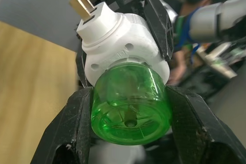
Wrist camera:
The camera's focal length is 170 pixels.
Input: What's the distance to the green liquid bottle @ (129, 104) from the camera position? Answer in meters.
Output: 0.084 m
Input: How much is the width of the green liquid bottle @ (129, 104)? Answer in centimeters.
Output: 3.9 cm
